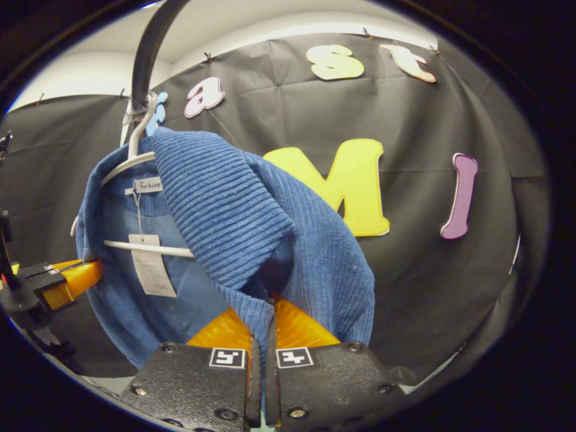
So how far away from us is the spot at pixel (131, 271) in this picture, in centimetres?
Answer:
About 16.7 centimetres.
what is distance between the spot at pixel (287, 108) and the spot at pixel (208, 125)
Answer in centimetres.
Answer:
Somewhere around 31.7 centimetres.
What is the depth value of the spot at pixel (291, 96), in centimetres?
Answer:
Estimated at 54.2 centimetres.
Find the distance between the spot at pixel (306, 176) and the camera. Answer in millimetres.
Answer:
Maybe 528 millimetres.
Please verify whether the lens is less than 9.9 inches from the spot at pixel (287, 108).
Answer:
No.
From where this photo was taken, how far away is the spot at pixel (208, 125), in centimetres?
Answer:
Around 62.0 centimetres.
